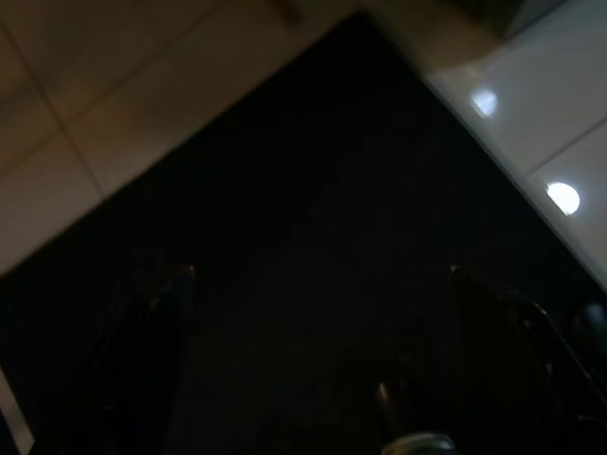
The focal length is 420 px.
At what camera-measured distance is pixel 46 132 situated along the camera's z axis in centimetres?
79.6

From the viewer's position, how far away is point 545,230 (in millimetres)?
579

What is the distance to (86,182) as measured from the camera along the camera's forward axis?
0.78 meters

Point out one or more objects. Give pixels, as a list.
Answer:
- dark mat (301,220)

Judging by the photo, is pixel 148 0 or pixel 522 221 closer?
pixel 522 221

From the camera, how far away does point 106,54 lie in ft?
2.66

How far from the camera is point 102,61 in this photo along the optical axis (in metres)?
0.81

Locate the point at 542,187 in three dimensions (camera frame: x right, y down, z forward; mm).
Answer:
(349, -59, 625)

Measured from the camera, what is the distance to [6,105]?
803 millimetres

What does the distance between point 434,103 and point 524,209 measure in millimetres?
210

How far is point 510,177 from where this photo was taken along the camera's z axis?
0.64m

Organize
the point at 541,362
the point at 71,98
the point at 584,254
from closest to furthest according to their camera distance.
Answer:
the point at 541,362, the point at 584,254, the point at 71,98

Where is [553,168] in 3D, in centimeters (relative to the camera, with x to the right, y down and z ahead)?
(36.8, -8.7, 62.9)

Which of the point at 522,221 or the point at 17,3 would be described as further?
the point at 17,3

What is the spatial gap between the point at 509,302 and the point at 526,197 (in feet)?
2.02

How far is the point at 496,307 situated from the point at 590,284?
0.58 meters

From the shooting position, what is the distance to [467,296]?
0.10 m
